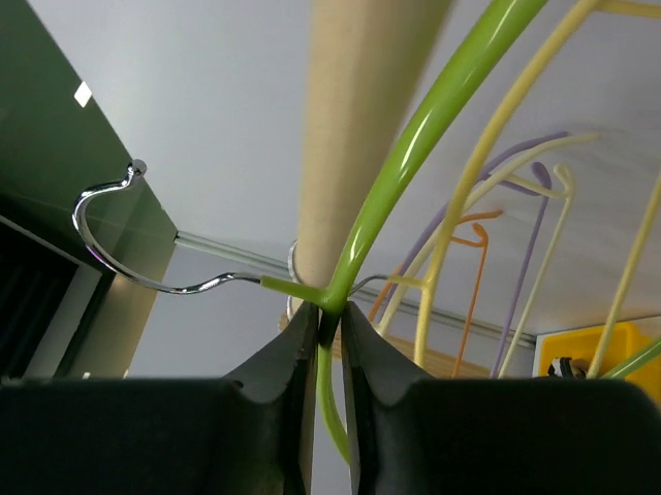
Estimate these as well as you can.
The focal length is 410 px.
[request] Guess how far the surface at (18, 356) is from the lens.
[reply] 1.951 meters.
[request] Out of the surface at (113, 289) and the surface at (273, 133), which is closer in?
[reply] The surface at (273, 133).
[request] Judge whether the surface at (282, 210) lies more than 1.7 meters away from the camera.
[reply] No.
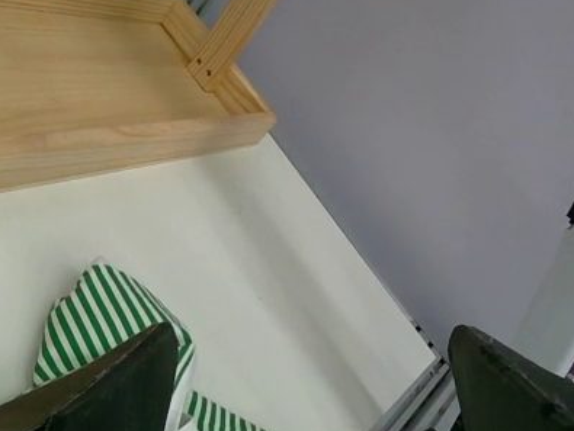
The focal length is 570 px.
[request] Guess how far the surface at (300, 402) is from the lens.
[reply] 0.554 meters.
[request] Out of the surface at (92, 13) and the surface at (350, 116), which is closer in?
[reply] The surface at (92, 13).
[request] Judge whether the surface at (563, 86) lies more than 0.4 meters away from the camera.
[reply] Yes.
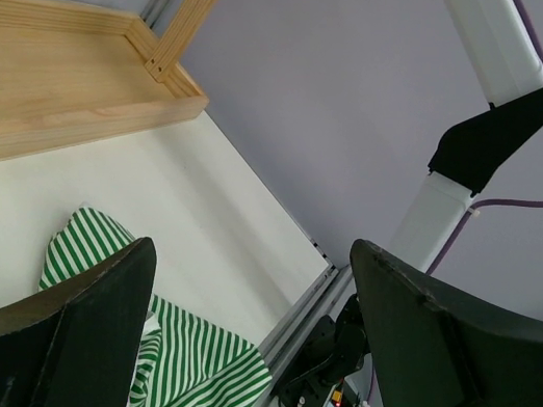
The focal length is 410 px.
[request] Guess how far the surface at (33, 279) is from the lens.
[reply] 0.401 meters.
[request] Out of the surface at (443, 148) and the surface at (395, 132), which is closer in?
[reply] The surface at (443, 148).
[request] Judge whether the surface at (194, 82) lies more than 2 meters away from the camera.
[reply] No.
